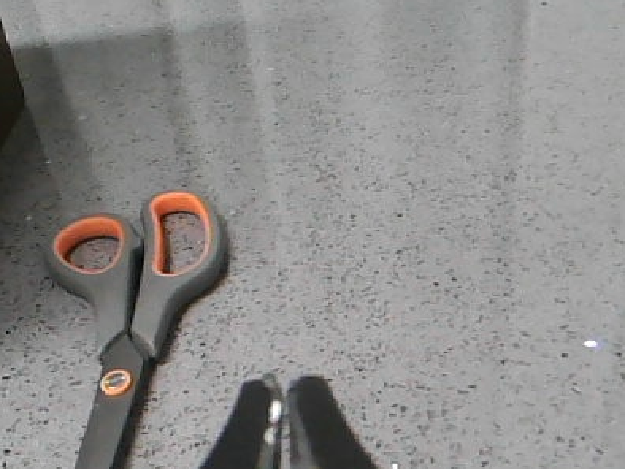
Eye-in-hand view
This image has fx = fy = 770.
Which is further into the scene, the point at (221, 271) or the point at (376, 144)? the point at (376, 144)
